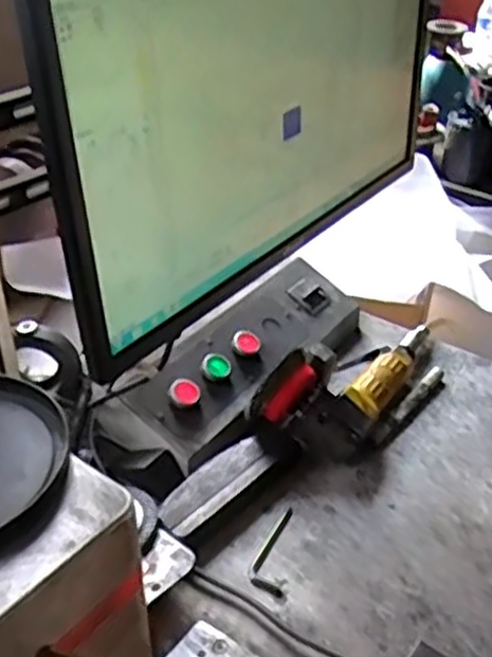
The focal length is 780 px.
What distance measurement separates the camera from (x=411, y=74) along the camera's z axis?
27.51 inches

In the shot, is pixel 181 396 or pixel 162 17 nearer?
pixel 162 17

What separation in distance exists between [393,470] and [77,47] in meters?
0.493

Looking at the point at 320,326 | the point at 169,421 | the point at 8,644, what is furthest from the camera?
the point at 320,326

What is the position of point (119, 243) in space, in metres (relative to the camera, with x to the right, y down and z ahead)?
(-0.081, -0.055, 0.503)

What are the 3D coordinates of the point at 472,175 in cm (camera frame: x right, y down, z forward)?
(53.0, -35.9, 177.2)

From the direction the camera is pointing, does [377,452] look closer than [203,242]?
No

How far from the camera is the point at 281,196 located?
618mm

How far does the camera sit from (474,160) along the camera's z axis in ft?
5.788

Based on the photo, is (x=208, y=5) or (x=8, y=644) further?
(x=208, y=5)

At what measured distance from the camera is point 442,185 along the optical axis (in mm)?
1816

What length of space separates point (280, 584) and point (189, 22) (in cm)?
43.7

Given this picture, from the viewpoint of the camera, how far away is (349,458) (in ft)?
2.462

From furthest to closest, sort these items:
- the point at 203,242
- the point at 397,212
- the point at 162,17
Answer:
the point at 397,212 > the point at 203,242 > the point at 162,17

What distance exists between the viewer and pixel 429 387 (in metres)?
0.833

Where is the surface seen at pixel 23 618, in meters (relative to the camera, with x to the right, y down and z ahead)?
(-0.069, 0.090, 0.251)

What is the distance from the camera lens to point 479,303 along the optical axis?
1.693m

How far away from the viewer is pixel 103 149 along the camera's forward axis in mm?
463

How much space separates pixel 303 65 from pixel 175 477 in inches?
15.12

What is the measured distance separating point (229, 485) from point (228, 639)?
134mm

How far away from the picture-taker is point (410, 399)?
808 millimetres

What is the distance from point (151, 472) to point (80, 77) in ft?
1.309

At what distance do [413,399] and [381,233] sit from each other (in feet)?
3.807
